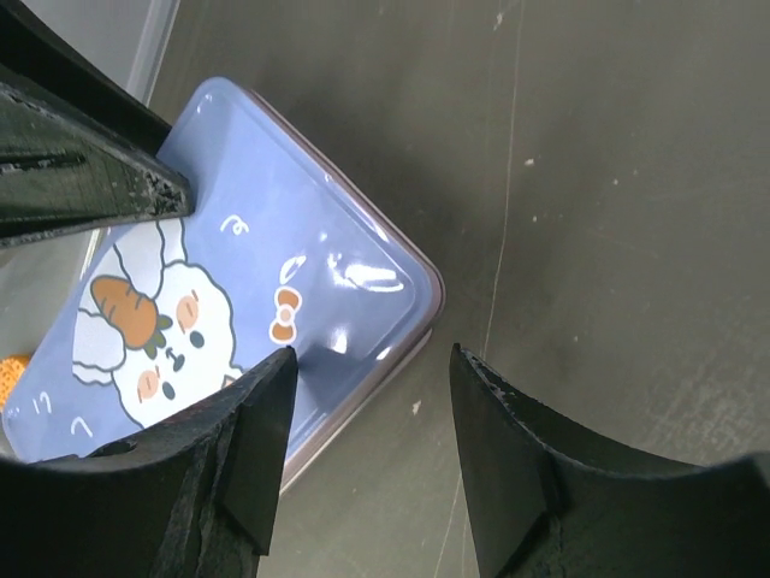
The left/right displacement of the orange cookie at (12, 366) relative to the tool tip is 23cm left.
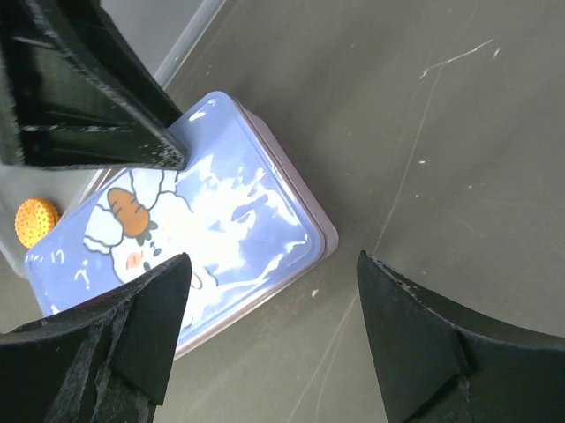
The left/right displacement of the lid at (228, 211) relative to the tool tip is 3cm left.
